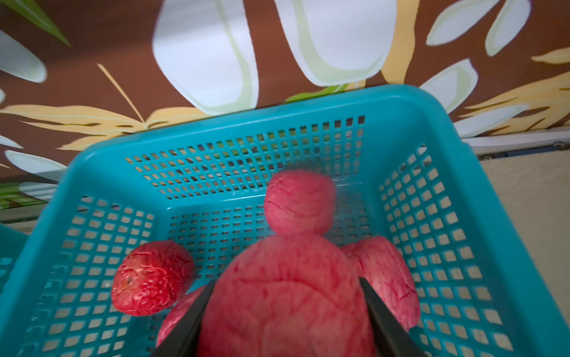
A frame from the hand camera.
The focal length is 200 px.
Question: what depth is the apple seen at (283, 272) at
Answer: About 7.0 cm.

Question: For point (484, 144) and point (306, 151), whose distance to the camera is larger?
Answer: Point (484, 144).

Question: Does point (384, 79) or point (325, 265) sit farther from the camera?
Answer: Point (384, 79).

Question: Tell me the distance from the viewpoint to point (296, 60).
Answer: About 16.5 cm.

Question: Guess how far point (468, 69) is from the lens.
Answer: About 17.9 cm.

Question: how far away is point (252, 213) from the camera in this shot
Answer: About 25.5 cm.

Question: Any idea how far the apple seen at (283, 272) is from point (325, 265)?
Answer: About 1.6 cm.

